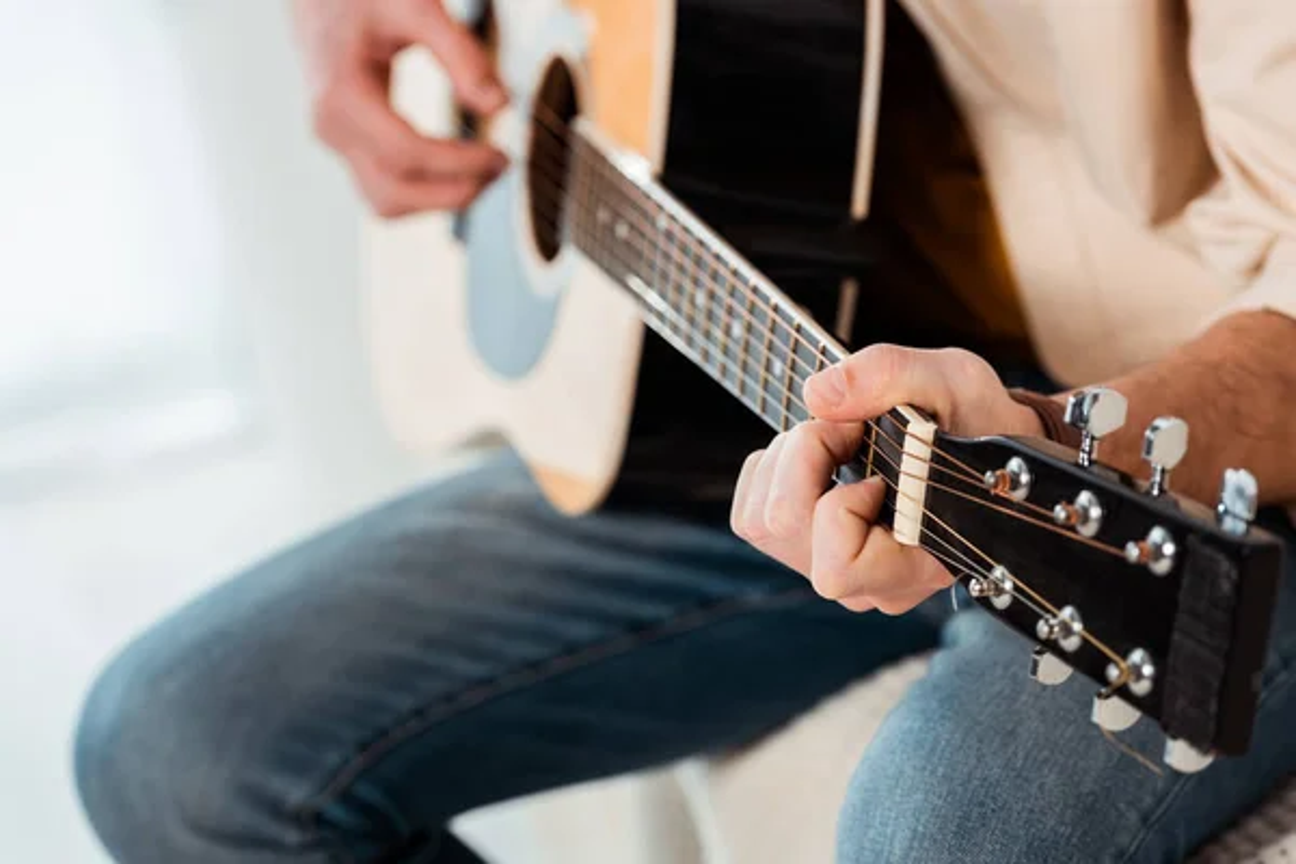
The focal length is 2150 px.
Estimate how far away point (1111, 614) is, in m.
0.789
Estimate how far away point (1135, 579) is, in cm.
77.4
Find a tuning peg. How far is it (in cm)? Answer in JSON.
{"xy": [1096, 417], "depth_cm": 79.5}
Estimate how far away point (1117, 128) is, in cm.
109.1
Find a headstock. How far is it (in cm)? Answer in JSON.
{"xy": [1104, 567], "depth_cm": 78.7}
